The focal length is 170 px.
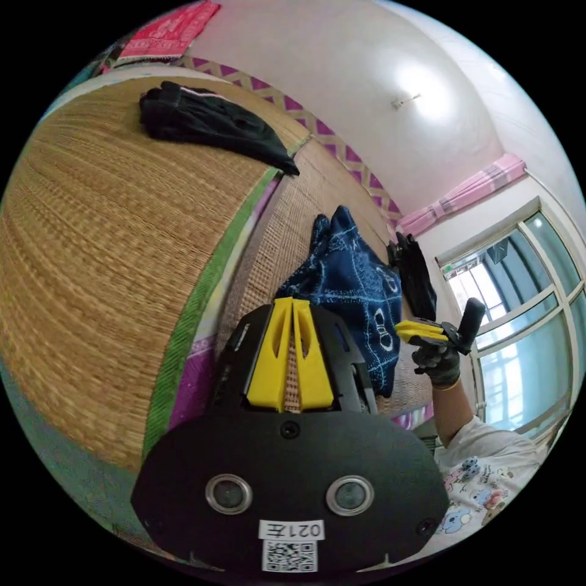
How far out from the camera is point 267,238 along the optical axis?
223mm

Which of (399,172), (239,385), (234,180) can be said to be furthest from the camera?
(399,172)

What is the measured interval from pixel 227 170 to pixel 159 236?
0.539 ft

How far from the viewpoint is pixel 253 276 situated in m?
0.184

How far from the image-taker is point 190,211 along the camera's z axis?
0.475ft

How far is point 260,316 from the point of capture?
0.336 feet

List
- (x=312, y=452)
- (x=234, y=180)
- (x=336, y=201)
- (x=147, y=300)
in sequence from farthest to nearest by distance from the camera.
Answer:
(x=336, y=201)
(x=234, y=180)
(x=147, y=300)
(x=312, y=452)

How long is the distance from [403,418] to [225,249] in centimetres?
51.5

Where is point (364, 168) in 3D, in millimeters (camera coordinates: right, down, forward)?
(705, -1317, 1376)

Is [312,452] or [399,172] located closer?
[312,452]

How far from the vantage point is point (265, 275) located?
19.7cm

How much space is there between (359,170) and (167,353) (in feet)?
6.597

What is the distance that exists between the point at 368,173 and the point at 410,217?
2.169 ft

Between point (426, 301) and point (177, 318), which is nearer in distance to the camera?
point (177, 318)

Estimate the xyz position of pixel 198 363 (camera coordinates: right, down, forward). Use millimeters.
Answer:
(-81, 55, 125)

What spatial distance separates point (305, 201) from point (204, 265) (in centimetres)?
30.0

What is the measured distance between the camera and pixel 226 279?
0.553 ft

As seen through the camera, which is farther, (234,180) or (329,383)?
(234,180)

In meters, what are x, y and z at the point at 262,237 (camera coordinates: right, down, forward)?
(-0.044, -0.080, 0.217)

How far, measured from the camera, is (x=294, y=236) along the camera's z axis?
0.269 meters

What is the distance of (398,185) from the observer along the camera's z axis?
4.646 ft

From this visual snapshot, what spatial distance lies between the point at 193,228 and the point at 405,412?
0.558 meters

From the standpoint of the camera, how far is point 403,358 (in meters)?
0.420
